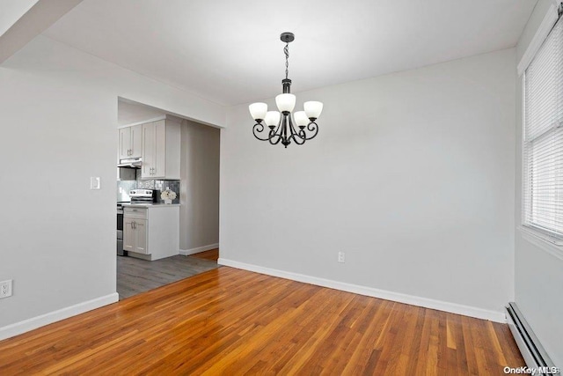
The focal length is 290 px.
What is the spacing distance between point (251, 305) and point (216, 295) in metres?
0.48

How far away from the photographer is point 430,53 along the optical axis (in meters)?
2.74

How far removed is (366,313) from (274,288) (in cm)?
114

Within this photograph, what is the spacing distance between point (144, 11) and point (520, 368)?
364 centimetres

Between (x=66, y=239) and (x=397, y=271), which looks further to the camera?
(x=397, y=271)

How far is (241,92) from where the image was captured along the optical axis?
3865mm

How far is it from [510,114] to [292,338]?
274cm

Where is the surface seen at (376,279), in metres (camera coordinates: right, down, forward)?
(1.07, 1.04, 3.29)

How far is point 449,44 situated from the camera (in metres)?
2.58

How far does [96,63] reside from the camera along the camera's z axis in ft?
9.48

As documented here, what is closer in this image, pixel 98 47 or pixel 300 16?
pixel 300 16

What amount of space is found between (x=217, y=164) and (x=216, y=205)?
2.72ft

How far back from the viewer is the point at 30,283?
2.42 metres

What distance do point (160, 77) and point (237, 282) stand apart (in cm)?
265

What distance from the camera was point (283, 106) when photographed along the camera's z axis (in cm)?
229

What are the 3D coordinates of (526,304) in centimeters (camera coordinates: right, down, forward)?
(185, 88, 219)

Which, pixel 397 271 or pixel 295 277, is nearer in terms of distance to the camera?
pixel 397 271

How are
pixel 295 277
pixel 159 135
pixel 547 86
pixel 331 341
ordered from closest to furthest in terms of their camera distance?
pixel 547 86 → pixel 331 341 → pixel 295 277 → pixel 159 135

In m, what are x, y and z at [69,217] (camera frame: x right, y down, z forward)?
(-1.95, 0.27, 2.66)

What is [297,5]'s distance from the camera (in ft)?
6.74

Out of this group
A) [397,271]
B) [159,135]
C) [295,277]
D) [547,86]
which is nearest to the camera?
[547,86]

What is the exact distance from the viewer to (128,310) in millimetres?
2834

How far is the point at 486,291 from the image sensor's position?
272cm
